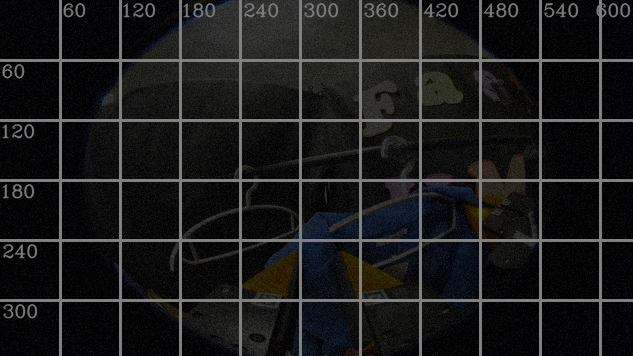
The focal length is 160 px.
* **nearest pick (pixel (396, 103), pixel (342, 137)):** pixel (396, 103)
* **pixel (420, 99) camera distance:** 47.9 cm
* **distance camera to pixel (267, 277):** 8.3 cm
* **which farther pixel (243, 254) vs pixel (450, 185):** pixel (243, 254)
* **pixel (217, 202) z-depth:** 54.0 cm
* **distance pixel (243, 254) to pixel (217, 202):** 27.1 cm
